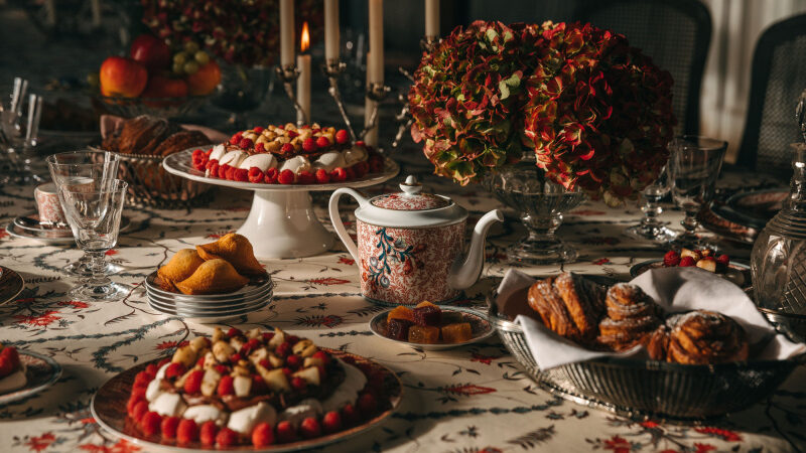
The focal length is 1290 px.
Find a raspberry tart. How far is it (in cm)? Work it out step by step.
Pixel: (251, 393)
Endpoints: (94, 403), (384, 385)
Apparent span = sqrt((384 - 94)**2 + (403 - 385)**2) = 291 px
True span ~ 29.2 cm
Depth = focal length * true span / apparent span = 1290 * 29.2 / 291 = 129.4 cm
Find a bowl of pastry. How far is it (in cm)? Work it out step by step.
Pixel: (211, 282)
Endpoints: (146, 291), (267, 274)
Apparent span = sqrt((267 - 146)**2 + (291 - 274)**2) = 122 px
True span ~ 14.9 cm
Depth = focal length * true span / apparent span = 1290 * 14.9 / 122 = 157.5 cm
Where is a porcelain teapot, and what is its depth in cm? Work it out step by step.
Pixel: (412, 245)
Endpoints: (333, 224), (483, 263)
Apparent span = sqrt((483 - 333)**2 + (263 - 224)**2) = 155 px
True span ~ 19.7 cm
Depth = focal length * true span / apparent span = 1290 * 19.7 / 155 = 164.0 cm
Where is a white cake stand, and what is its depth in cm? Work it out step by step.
Pixel: (279, 208)
Endpoints: (166, 170), (394, 176)
Apparent span = sqrt((394 - 166)**2 + (176 - 170)**2) = 228 px
True span ~ 33.4 cm
Depth = focal length * true span / apparent span = 1290 * 33.4 / 228 = 189.0 cm
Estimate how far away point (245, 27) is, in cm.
251.3
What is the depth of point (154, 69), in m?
2.43
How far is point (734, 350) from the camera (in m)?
1.33
